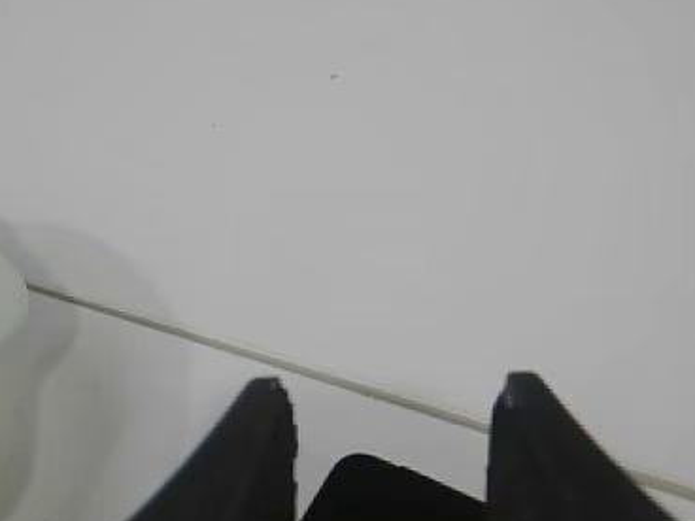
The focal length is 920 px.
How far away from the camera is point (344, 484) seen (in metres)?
0.18

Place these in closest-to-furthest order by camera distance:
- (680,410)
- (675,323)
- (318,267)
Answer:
(680,410)
(675,323)
(318,267)

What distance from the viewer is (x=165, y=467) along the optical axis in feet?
0.98

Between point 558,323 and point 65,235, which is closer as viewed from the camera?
point 558,323

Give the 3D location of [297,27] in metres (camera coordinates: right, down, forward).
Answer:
(-0.027, -0.126, 0.495)

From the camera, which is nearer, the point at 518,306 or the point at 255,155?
the point at 518,306

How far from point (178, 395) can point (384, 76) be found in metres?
0.21

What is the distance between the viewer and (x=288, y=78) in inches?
18.14

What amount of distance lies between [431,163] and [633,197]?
0.285ft

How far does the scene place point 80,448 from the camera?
0.31 metres

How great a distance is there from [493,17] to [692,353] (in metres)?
0.24

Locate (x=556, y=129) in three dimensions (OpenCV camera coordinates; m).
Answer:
(0.094, -0.059, 0.413)

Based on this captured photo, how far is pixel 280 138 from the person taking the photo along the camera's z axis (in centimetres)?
42.5

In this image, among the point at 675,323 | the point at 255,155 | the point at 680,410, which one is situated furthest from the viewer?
the point at 255,155

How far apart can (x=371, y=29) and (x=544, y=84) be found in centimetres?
10.4

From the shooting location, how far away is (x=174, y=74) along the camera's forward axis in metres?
0.47

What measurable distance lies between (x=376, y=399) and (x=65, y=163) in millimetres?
197

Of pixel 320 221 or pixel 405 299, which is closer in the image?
pixel 405 299

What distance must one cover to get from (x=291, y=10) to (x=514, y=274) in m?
0.23

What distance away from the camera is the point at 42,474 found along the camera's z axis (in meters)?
0.30

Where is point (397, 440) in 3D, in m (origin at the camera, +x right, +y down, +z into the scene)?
(0.016, 0.057, 0.298)

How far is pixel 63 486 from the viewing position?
0.984 ft

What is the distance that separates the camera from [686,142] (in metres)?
0.40
